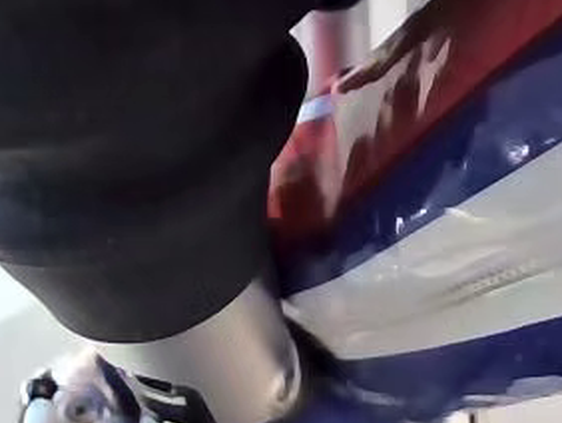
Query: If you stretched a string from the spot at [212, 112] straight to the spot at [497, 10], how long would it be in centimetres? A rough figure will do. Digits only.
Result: 3
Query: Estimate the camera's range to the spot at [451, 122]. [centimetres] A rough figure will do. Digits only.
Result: 8
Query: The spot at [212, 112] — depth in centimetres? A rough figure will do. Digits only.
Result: 6
